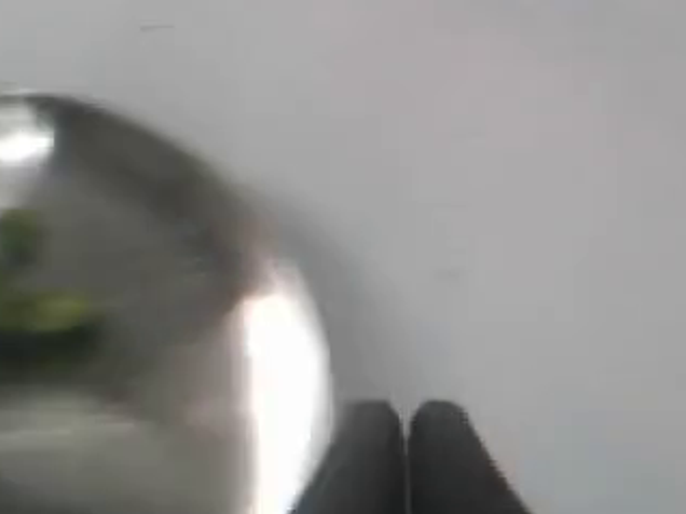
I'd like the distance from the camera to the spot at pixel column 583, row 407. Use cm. 33 centimeters
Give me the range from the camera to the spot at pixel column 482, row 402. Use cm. 33 centimeters
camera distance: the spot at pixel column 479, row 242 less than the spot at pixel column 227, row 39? Yes
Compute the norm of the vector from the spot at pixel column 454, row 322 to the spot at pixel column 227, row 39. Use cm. 16 centimeters
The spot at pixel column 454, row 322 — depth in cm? 35 centimeters
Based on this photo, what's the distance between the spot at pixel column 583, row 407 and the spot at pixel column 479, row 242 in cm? 7 centimeters
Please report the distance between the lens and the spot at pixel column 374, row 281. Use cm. 36 centimeters
